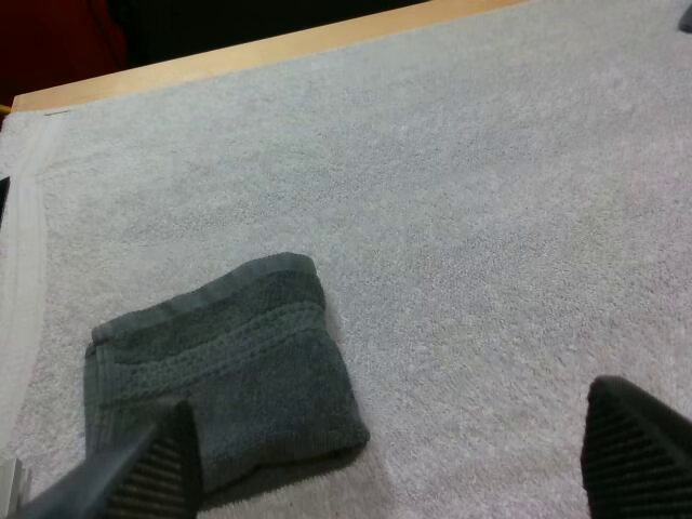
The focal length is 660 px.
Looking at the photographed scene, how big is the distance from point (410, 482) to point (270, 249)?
0.196 m

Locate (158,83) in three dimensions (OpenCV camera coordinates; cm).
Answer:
(-19.2, -17.9, 63.0)

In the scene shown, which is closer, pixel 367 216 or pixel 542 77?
pixel 367 216

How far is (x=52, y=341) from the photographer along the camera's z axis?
1.390 ft

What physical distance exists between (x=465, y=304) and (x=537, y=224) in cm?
8.5

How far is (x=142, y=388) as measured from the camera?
35.8cm

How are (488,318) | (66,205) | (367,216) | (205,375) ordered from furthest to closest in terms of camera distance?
(66,205) > (367,216) > (488,318) > (205,375)

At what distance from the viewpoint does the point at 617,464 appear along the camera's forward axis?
0.089m

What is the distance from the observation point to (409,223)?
0.458 m

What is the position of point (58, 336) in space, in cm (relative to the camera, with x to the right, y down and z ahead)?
(-19.3, 4.2, 42.5)

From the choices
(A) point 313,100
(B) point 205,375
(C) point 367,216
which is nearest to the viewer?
(B) point 205,375

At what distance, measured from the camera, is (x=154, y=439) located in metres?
0.086

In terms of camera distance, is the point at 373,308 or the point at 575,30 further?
the point at 575,30

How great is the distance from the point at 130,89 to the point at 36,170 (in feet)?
0.417

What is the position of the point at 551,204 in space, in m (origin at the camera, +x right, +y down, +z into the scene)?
(0.131, -0.046, 0.452)

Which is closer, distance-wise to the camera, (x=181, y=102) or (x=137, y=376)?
(x=137, y=376)

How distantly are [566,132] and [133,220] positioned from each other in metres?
0.334

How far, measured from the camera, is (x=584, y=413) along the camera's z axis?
343mm

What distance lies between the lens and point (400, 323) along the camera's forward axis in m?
0.398

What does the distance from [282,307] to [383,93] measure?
10.54 inches

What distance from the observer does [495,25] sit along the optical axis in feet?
2.057

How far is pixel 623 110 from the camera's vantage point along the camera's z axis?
1.684 ft

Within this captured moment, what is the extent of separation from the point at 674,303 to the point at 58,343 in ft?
1.232
